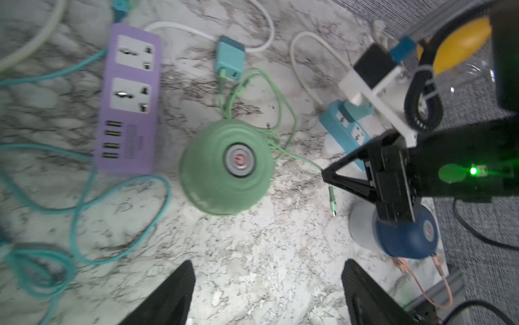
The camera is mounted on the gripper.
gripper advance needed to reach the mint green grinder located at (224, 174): 2.4 in.
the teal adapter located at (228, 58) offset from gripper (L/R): 2.0 in left.
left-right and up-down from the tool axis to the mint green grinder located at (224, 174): 1.2 in left / 0.7 in up.
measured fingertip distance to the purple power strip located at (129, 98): 8.1 in.
